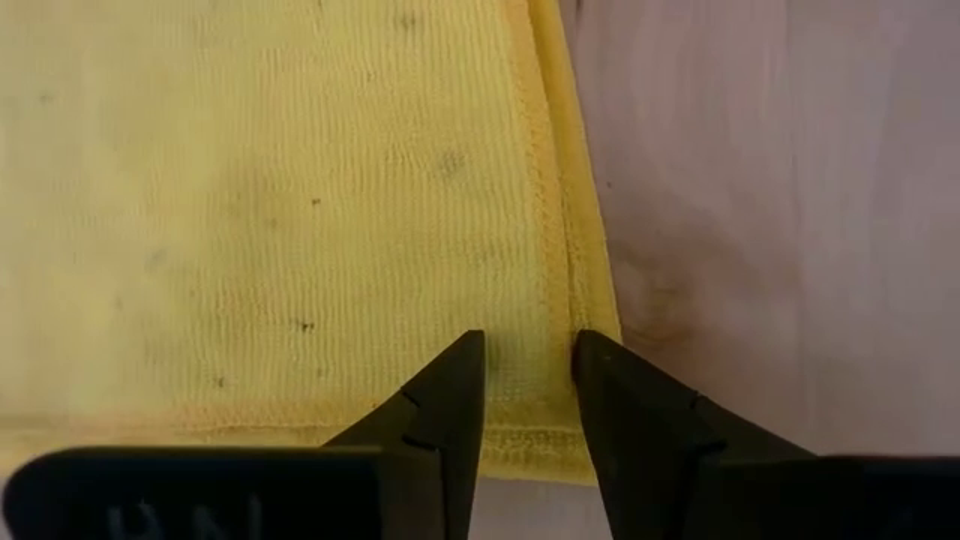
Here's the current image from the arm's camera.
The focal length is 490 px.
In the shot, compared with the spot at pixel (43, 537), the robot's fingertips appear higher.
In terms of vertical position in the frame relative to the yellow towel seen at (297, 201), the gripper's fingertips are further down.
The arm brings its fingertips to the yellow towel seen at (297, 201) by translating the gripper 5.6 cm to the left, 3.2 cm up and 2.1 cm forward.
